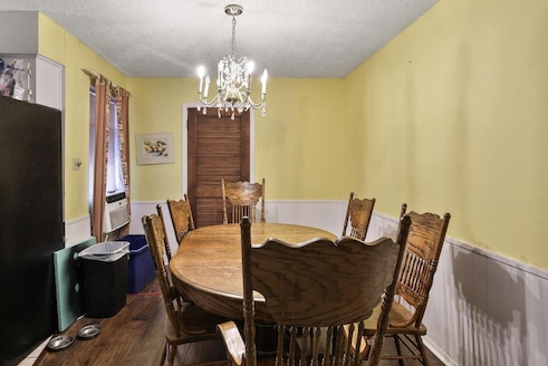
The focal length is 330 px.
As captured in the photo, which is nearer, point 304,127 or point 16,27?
point 16,27

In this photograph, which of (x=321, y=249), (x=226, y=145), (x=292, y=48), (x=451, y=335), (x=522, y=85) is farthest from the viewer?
(x=226, y=145)

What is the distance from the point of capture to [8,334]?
196cm

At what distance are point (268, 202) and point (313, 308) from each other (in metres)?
3.32

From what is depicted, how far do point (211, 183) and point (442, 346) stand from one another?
2.91m

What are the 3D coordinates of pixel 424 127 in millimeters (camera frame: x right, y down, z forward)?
(1116, -419, 2546)

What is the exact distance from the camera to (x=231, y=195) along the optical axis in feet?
11.1

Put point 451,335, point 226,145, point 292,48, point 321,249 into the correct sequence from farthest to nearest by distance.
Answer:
1. point 226,145
2. point 292,48
3. point 451,335
4. point 321,249

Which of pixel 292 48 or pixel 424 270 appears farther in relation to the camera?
pixel 292 48

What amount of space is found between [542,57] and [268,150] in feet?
9.82

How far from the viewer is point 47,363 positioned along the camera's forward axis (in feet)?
6.90

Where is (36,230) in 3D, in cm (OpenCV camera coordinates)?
(-165, 33, 220)

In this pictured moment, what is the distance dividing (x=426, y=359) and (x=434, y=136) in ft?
4.65

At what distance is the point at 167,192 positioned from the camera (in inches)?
165

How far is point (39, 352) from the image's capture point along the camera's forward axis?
2.22 metres

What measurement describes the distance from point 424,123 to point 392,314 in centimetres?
141

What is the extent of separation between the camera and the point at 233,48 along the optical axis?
122 inches

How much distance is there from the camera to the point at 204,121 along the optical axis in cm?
417

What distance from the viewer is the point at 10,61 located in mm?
2308

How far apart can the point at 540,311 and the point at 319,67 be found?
2.98 meters

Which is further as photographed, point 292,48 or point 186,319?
point 292,48

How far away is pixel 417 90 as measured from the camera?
2622 millimetres

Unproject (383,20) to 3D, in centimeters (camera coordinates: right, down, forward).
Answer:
(84, -127, 259)
